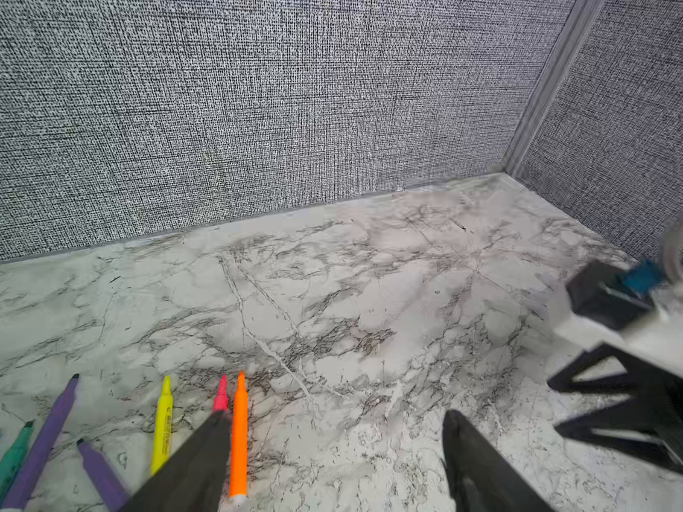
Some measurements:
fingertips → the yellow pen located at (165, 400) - 30.0cm
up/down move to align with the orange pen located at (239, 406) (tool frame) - Down: 18.9cm
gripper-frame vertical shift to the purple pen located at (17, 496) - Down: 20.0cm
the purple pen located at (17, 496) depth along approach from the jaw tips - 7.6cm
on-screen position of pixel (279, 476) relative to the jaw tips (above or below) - Below
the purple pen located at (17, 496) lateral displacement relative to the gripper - Left: 27.9cm
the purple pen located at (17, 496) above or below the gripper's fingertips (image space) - Below
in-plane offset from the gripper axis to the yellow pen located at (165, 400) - Left: 18.3cm, then down: 18.2cm
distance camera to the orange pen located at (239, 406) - 31.6cm
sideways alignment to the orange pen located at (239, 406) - Left: 10.3cm
